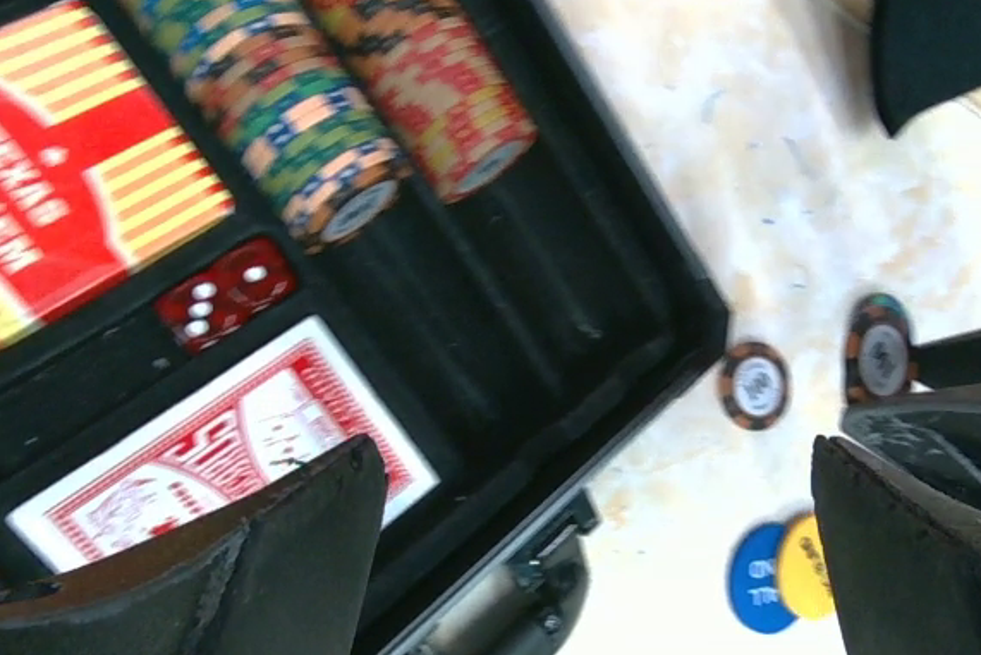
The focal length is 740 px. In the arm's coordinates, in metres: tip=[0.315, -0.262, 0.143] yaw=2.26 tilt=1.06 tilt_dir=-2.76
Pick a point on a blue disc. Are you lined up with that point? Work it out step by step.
Blue disc: pixel (758, 607)
Spot straight below the gripper: (446, 451)
Offset right in the picture ≈ 0.152 m
Offset up in the picture ≈ -0.070 m
Picture right, in the arm's axes = (cos(yaw), sin(yaw)) = (cos(2.26), sin(2.26)) = (-0.636, 0.772)
Picture up, in the arm's axes = (-sin(yaw), cos(yaw)) = (-0.772, -0.636)
Move = offset right · picture right + offset up · picture up = 0.152 · (-0.636, 0.772) + (-0.070) · (-0.772, -0.636) = (-0.043, 0.162) m
New position = tip + move = (0.315, -0.262) + (-0.043, 0.162) = (0.272, -0.100) m
Length of the move = √((-0.043)² + 0.162²) = 0.168 m
Lined up (within 0.02 m)? 0.168 ≥ 0.02, so no
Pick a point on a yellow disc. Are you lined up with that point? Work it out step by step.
Yellow disc: pixel (804, 587)
Spot straight below the gripper: (446, 451)
Offset right in the picture ≈ 0.175 m
Offset up in the picture ≈ -0.063 m
Picture right, in the arm's axes = (cos(yaw), sin(yaw)) = (cos(2.26), sin(2.26)) = (-0.636, 0.772)
Picture up, in the arm's axes = (-sin(yaw), cos(yaw)) = (-0.772, -0.636)
Move = offset right · picture right + offset up · picture up = 0.175 · (-0.636, 0.772) + (-0.063) · (-0.772, -0.636) = (-0.063, 0.175) m
New position = tip + move = (0.315, -0.262) + (-0.063, 0.175) = (0.252, -0.087) m
Length of the move = √((-0.063)² + 0.175²) = 0.186 m
Lined up (within 0.02 m)? 0.186 ≥ 0.02, so no
